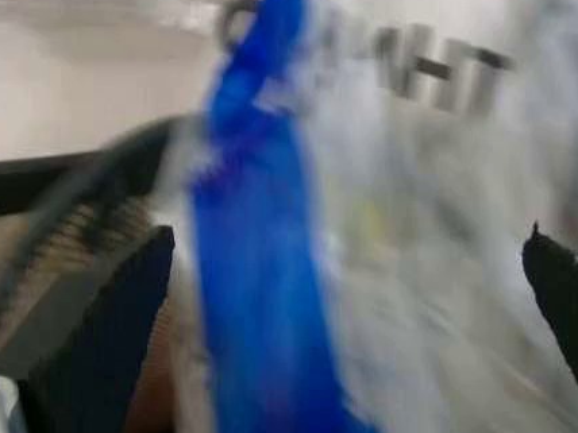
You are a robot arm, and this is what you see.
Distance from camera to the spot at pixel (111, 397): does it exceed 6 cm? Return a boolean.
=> True
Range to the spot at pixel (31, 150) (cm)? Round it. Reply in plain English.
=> 40 cm.
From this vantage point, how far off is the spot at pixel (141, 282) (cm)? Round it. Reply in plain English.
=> It's roughly 10 cm from the lens.
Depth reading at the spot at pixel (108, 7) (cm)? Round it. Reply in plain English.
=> It's roughly 30 cm from the lens.
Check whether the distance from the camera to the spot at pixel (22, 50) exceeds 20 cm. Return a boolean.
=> True
